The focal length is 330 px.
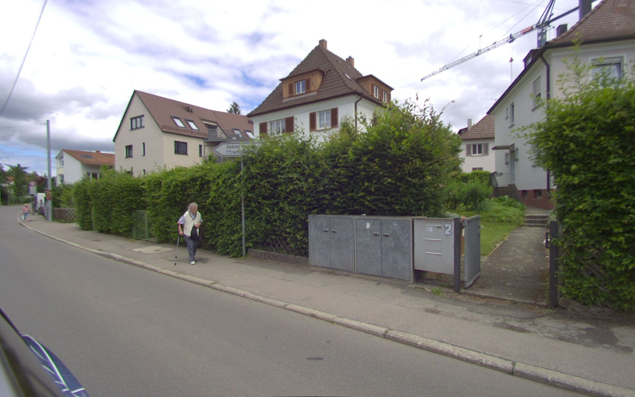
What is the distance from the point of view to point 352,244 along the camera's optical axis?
6335 mm

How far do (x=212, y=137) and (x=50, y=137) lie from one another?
1443cm

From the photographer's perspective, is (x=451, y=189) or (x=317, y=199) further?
(x=317, y=199)

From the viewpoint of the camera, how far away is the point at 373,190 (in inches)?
260

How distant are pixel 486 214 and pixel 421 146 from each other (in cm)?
928

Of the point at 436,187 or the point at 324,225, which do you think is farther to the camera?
the point at 324,225

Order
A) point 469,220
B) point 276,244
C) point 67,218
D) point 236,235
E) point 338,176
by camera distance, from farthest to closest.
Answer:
point 67,218 > point 236,235 > point 276,244 > point 338,176 > point 469,220

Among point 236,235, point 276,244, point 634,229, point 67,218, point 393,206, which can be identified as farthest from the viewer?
point 67,218

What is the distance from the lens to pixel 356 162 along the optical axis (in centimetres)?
677

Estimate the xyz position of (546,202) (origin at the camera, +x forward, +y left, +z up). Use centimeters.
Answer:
(1556, -1102, -25)

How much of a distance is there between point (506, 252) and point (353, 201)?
4037 millimetres

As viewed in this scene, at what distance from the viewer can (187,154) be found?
115ft

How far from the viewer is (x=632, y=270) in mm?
3833

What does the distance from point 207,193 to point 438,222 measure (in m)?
6.53

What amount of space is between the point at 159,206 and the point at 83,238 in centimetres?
675

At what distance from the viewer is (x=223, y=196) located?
8.97 meters

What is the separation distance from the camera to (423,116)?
6.08 meters

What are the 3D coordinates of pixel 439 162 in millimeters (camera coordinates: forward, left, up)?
(6333, -2434, 640)

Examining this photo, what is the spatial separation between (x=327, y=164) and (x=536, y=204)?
1481 centimetres

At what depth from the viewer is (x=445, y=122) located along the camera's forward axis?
6236mm

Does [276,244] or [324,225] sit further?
[276,244]

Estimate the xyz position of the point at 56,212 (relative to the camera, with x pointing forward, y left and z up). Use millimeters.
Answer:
(27406, 21265, -1207)

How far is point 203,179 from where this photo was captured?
9.42 meters
